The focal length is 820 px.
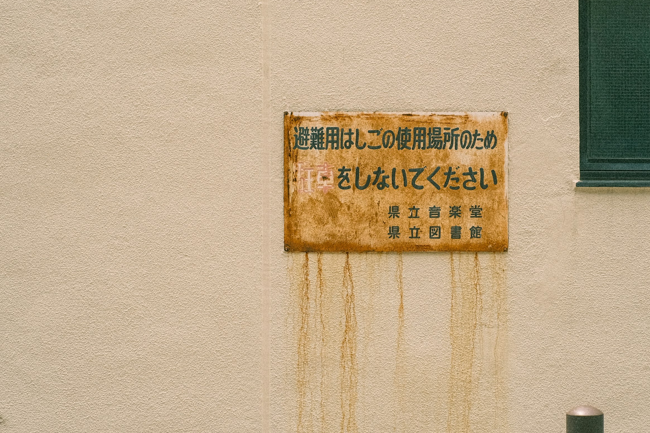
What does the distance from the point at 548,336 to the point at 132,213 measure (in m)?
2.51

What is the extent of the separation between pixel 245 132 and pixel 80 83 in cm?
101

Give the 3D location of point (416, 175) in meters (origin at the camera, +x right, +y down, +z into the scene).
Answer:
(0.53, -0.23, 4.68)

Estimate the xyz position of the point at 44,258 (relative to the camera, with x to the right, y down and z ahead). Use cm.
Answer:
(-161, 24, 495)

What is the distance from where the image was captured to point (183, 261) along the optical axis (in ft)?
16.0

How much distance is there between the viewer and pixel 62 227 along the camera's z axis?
4.93 meters

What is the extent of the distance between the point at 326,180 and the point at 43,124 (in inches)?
66.1

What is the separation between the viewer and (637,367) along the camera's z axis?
4.63m

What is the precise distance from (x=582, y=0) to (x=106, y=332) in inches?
134

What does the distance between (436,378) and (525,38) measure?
204 cm

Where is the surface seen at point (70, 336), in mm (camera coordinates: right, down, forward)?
(-1457, 688, 4945)

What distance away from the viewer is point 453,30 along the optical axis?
4.68m

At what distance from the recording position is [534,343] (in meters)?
4.69

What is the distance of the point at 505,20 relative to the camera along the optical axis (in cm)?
464

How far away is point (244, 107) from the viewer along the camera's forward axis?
15.8 ft

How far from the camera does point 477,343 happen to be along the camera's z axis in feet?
15.5

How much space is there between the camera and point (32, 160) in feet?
16.2

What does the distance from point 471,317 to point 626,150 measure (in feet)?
4.46
